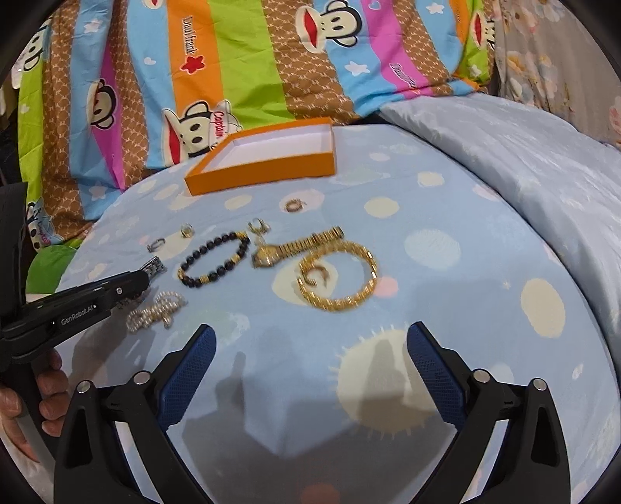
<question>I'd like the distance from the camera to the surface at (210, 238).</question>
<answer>22.9 cm.</answer>
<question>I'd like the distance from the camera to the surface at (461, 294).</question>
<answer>14.3 cm.</answer>
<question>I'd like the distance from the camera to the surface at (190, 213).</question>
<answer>27.5 cm.</answer>
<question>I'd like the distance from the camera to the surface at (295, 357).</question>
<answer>13.5 cm.</answer>
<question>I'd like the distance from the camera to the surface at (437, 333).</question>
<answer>12.9 cm.</answer>
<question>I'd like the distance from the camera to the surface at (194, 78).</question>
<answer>43.0 cm.</answer>
